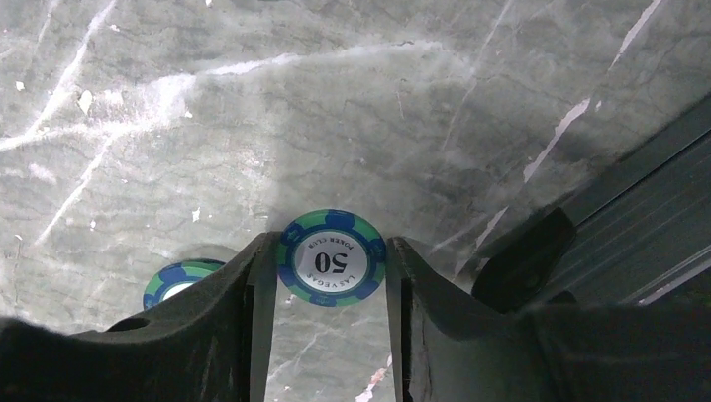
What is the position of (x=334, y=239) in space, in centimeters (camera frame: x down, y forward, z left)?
(1.3, 14.9, 0.7)

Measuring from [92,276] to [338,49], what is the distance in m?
0.12

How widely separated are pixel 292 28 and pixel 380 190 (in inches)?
2.24

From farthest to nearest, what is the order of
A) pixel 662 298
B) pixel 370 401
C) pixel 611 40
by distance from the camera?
pixel 370 401 > pixel 611 40 > pixel 662 298

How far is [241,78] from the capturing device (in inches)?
4.99

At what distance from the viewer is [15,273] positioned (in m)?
0.16

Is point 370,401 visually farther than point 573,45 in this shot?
Yes

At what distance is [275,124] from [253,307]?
60 millimetres

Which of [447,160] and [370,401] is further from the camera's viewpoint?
[370,401]

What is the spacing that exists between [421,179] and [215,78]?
0.234ft

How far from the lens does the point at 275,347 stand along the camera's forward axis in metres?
0.18

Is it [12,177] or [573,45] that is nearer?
[573,45]

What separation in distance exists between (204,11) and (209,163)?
46 millimetres

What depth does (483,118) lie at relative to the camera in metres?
0.13

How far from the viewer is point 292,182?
0.14 m

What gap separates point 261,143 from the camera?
0.446 feet

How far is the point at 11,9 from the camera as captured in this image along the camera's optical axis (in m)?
0.12

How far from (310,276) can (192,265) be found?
0.140 ft

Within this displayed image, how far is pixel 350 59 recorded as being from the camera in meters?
0.12

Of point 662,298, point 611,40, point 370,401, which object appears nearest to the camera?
point 662,298

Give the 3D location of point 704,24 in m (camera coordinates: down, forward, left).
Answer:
(-0.049, 0.118, -0.097)

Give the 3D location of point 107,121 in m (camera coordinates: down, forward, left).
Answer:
(-0.025, 0.134, 0.078)

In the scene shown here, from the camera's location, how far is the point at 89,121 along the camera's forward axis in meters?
0.13
